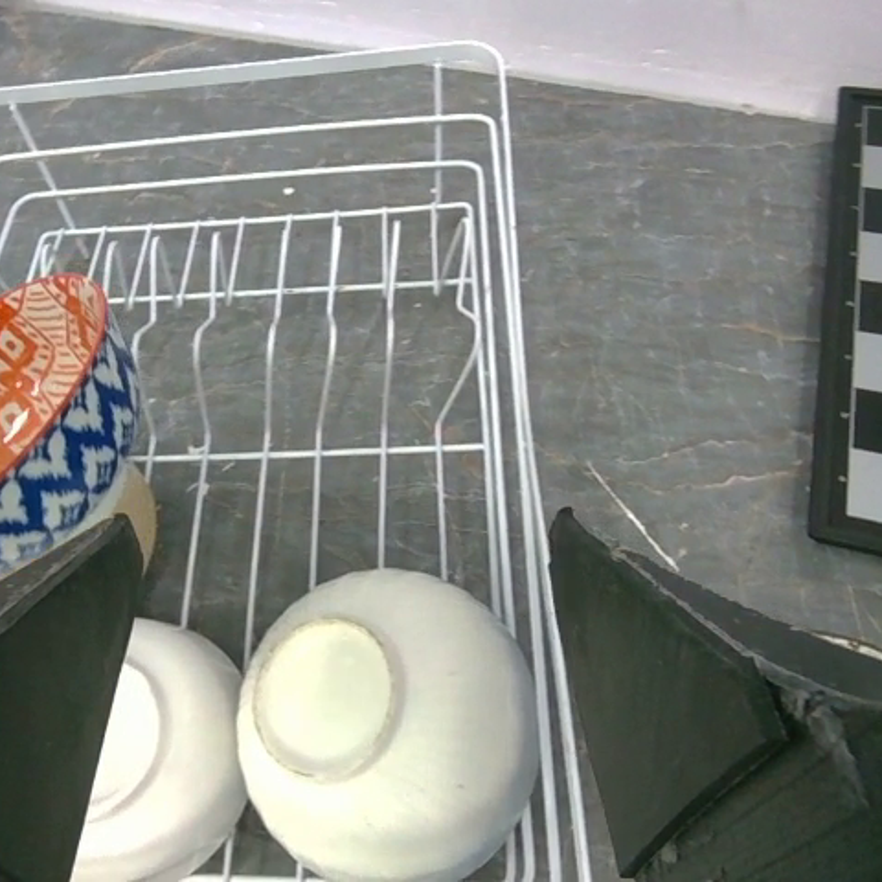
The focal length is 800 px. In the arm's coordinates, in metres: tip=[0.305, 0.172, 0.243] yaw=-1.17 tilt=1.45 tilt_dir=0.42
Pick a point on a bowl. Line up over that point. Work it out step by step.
Bowl: at (384, 715)
Going straight down, the gripper lands at: (394, 703)
Error right in the image ≈ -0.004 m
Error up in the image ≈ -0.004 m
Image right, in the arm's axes = (cos(yaw), sin(yaw)) = (cos(-1.17), sin(-1.17)) = (0.390, -0.921)
Image up, in the arm's axes = (-sin(yaw), cos(yaw)) = (0.921, 0.390)
Move = error right * image right + error up * image up = -0.004 * (0.390, -0.921) + (-0.004) * (0.921, 0.390) = (-0.005, 0.002) m
Goal = tip + move = (0.305, 0.172) + (-0.005, 0.002) = (0.300, 0.174) m
Distance to move = sqrt((-0.005)^2 + 0.002^2) = 0.005 m
Lined up before moving (within 0.02 m)? 0.005 < 0.02, so yes
